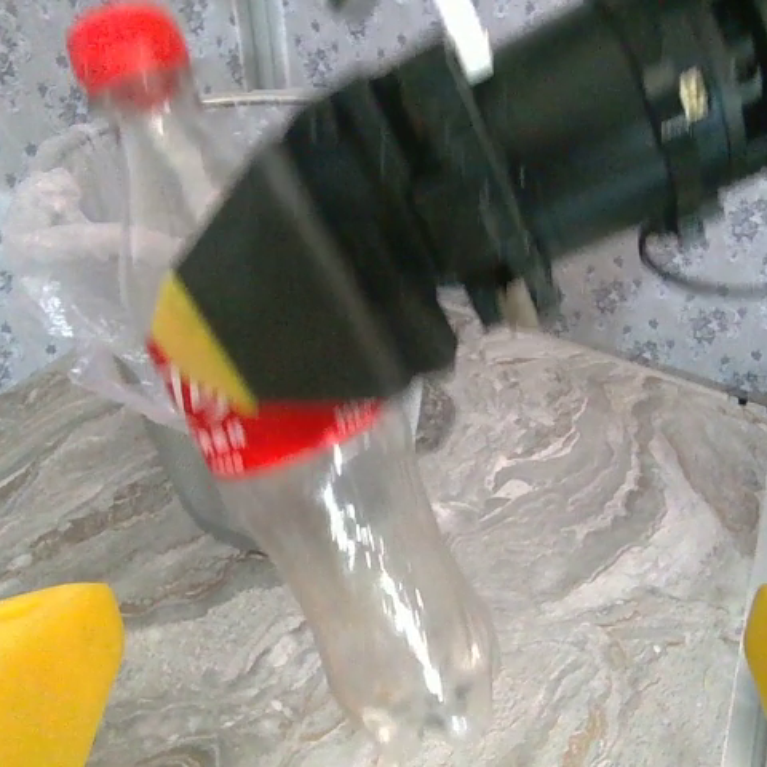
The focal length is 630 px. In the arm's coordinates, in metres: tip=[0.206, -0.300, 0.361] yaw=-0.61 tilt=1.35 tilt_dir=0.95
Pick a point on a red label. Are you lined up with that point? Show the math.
Red label: at (264, 437)
Spot straight below the gripper: below the image
Error right in the image ~ -0.044 m
Error up in the image ~ 0.075 m
Image right, in the arm's axes = (cos(yaw), sin(yaw)) = (cos(-0.61), sin(-0.61)) = (0.820, -0.573)
Image up, in the arm's axes = (-sin(yaw), cos(yaw)) = (0.573, 0.820)
Move = error right * image right + error up * image up = -0.044 * (0.820, -0.573) + 0.075 * (0.573, 0.820) = (0.007, 0.087) m
Goal = tip + move = (0.206, -0.300) + (0.007, 0.087) = (0.213, -0.213) m
Distance to move = sqrt(0.007**2 + 0.087**2) = 0.087 m
Lined up (within 0.02 m)? 0.087 >= 0.02, so no
